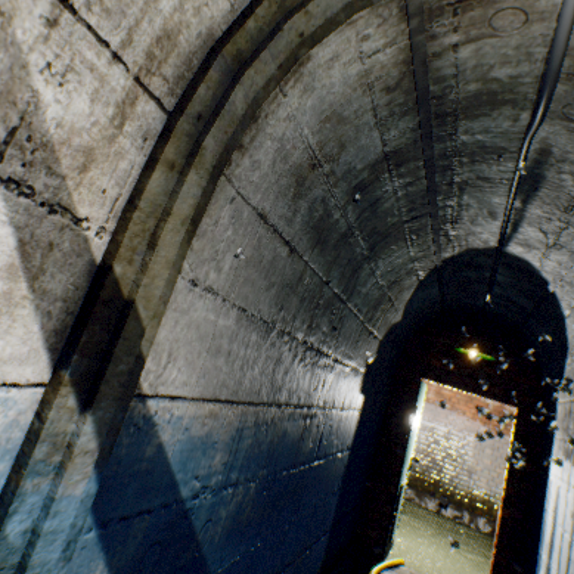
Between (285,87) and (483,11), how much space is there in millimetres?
701

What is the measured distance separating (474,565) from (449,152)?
8.34 m

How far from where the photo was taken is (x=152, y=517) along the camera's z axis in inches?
61.7

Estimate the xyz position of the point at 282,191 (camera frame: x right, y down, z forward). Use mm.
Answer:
(-18, -373, 1760)

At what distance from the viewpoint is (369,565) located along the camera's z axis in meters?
5.79

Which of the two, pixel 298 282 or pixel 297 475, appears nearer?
pixel 298 282

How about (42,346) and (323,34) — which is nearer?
(42,346)

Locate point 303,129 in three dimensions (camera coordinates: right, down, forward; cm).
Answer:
(6, -58, 164)

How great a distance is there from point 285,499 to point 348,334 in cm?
112

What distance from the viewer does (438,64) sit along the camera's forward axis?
168cm

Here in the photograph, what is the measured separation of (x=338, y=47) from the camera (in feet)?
4.72

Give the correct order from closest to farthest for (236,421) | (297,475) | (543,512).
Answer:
(236,421), (297,475), (543,512)

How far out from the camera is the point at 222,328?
1.68 m

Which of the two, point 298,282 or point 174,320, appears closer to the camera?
point 174,320

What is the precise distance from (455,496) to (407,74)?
1013cm

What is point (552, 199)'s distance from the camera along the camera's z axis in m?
2.59

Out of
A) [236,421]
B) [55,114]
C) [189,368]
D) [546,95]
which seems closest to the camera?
[55,114]

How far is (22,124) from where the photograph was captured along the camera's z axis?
0.78 metres

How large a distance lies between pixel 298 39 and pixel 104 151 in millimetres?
649

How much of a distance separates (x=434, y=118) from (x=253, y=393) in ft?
4.68

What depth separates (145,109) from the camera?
1.03 metres

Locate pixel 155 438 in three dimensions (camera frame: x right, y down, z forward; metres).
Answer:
(-0.39, 0.43, 1.47)

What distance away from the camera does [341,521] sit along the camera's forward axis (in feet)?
16.0
